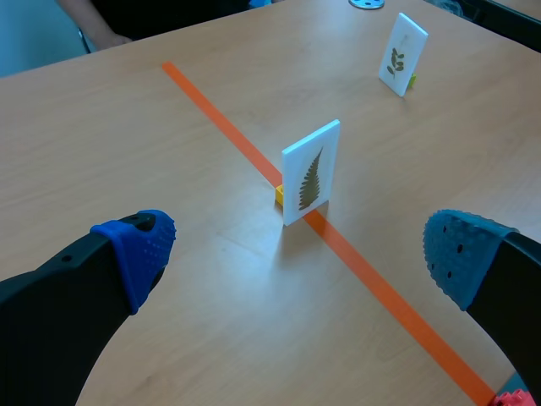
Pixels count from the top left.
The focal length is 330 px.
Calculate the distance from point (91, 341) to point (248, 376). [inches] Round it. -> about 8 inches
Depth reading at point (169, 378)? [inches] Round it. -> about 10 inches
How far away from the viewer does point (369, 60) sit? [inches] Round it. -> about 22 inches
In this photo, does point (259, 286) lie less than 20 inches from the point the shot was taken from? -> yes
